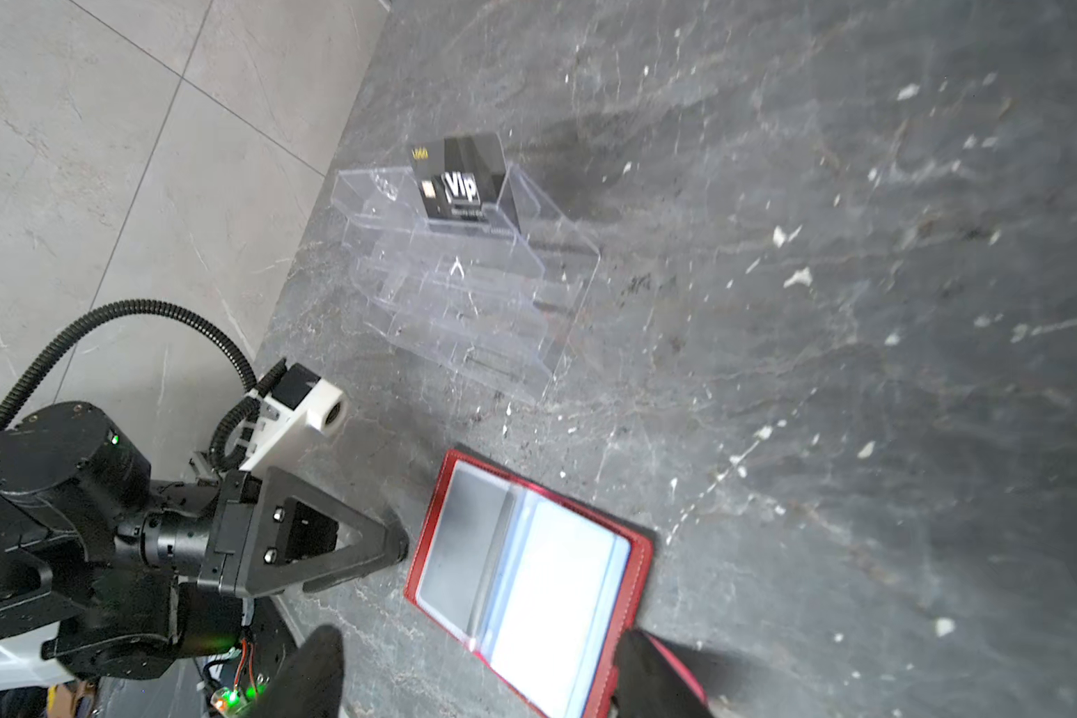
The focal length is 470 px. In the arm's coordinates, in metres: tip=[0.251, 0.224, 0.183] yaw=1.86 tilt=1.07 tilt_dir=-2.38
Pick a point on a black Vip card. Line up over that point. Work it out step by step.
Black Vip card: at (459, 167)
Going straight down, the gripper lands at: (714, 624)
Offset right in the image ≈ -0.063 m
Offset up in the image ≈ 0.221 m
Image right, in the arm's axes = (cos(yaw), sin(yaw)) = (cos(1.86), sin(1.86)) = (-0.285, 0.958)
Image up, in the arm's axes = (-sin(yaw), cos(yaw)) = (-0.958, -0.285)
Move = offset right × image right + offset up × image up = -0.063 × (-0.285, 0.958) + 0.221 × (-0.958, -0.285) = (-0.194, -0.123) m
New position = tip + move = (0.251, 0.224) + (-0.194, -0.123) = (0.057, 0.101) m
Length of the move = √((-0.194)² + (-0.123)²) = 0.230 m
Already lined up (within 0.02 m)? 0.230 ≥ 0.02, so no
